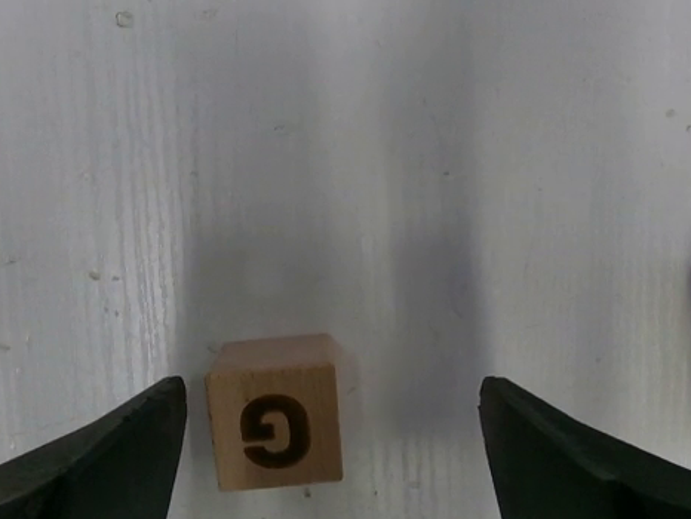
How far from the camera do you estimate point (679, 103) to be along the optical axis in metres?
0.159

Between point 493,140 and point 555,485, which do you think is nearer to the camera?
point 555,485

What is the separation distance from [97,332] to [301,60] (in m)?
0.089

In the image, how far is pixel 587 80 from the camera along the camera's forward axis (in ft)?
0.514

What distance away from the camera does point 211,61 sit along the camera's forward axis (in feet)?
0.491

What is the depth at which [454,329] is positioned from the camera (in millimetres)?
161

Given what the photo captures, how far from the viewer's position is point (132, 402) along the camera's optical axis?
0.121m

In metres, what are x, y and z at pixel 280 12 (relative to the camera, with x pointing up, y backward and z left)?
(0.061, -0.150, 0.016)

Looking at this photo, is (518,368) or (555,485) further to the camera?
(518,368)

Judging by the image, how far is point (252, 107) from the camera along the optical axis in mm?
151

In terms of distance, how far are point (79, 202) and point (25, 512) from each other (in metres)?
0.097

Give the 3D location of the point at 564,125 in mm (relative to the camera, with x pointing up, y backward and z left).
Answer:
(35, -157, -58)

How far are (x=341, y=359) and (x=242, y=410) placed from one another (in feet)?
0.123

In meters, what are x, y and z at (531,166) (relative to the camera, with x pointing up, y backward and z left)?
(0.025, -0.158, -0.050)

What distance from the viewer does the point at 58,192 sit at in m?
0.150

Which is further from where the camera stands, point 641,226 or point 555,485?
point 641,226

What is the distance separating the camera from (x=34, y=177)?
0.490ft

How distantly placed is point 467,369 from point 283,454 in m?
0.059

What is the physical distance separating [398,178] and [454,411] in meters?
0.067

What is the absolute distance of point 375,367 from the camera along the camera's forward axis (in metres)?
0.160

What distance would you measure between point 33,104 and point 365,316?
0.329ft
